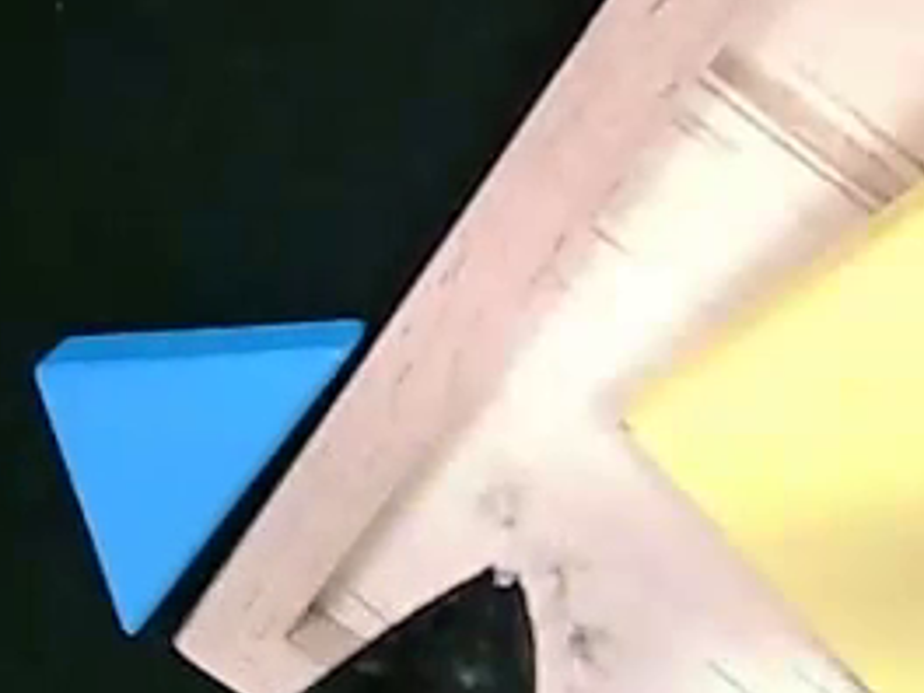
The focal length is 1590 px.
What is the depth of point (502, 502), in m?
0.180
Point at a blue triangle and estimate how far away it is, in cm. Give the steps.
Position in the image: (169, 418)
Opposite edges: (68, 343), (248, 482)
Size in pixels = √((248 - 68)² + (482 - 343)²) = 227 px
Real size ≈ 2.4 cm
Distance from the camera = focal length × real size / size in pixels = 1590 × 2.4 / 227 = 16.8 cm
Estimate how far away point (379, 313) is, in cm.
16.8
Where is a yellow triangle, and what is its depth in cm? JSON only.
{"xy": [918, 435], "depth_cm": 16.1}
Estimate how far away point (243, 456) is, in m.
0.171
